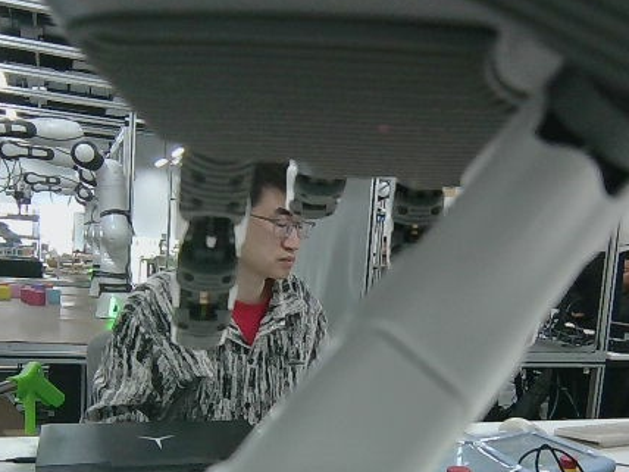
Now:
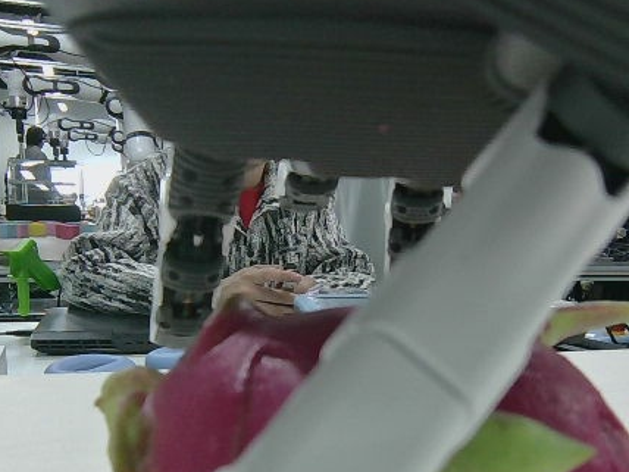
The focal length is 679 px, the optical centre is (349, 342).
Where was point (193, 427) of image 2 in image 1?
out of view
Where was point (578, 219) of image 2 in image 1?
on the gripper
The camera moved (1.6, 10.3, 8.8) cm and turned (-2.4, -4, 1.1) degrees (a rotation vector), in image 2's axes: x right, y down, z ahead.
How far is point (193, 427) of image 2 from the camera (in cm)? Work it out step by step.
In image 1: out of view, so can't triangulate
Estimated depth ≈ 12.7 cm
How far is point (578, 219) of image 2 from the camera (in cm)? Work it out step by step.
In image 1: it moves with the camera, so can't triangulate
Estimated depth ≈ 6.7 cm
